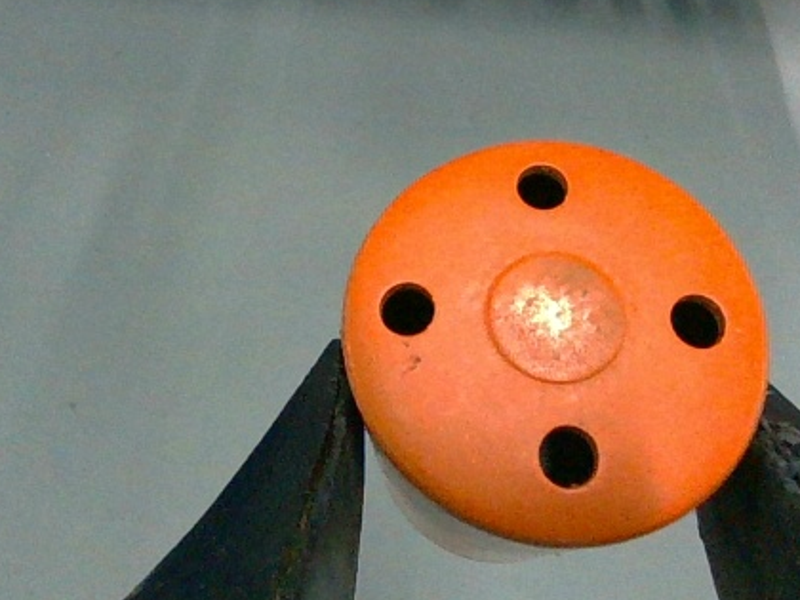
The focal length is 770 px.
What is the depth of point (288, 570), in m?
0.063
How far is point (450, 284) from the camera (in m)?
0.077
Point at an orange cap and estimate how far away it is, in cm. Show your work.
Pixel: (553, 334)
Opposite edges: (343, 343), (764, 343)
Size in the image = 764 − 343 = 421 px
True size ≈ 4.2 cm
Depth = focal length × true size ÷ size in the image = 770 × 4.2 ÷ 421 = 7.7 cm
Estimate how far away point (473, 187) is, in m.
0.082
